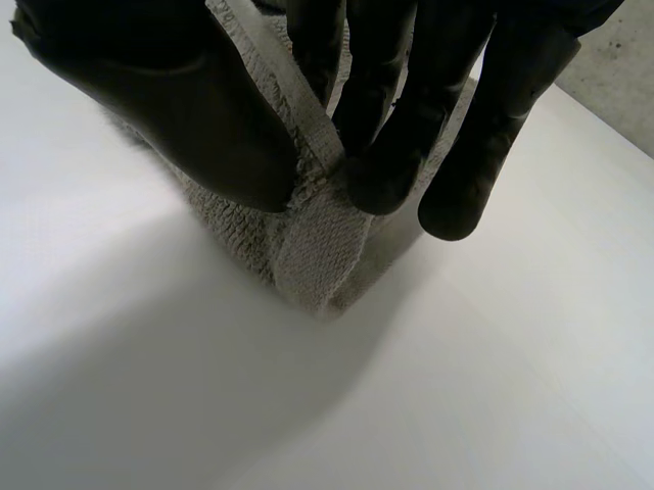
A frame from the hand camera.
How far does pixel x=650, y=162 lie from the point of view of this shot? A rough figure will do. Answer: 52 cm
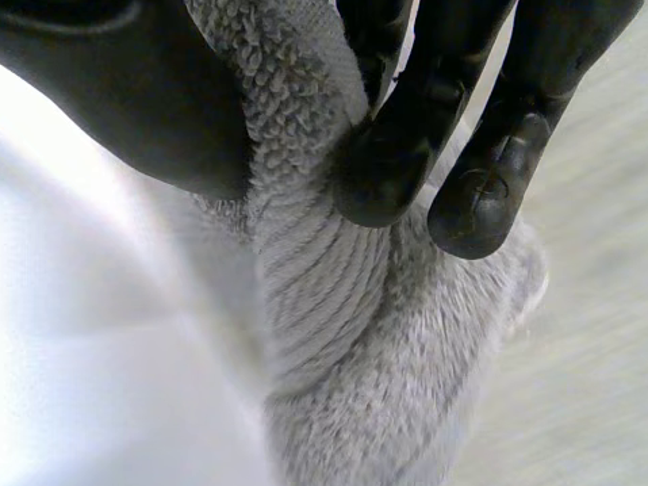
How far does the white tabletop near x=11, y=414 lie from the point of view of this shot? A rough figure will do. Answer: 37 cm
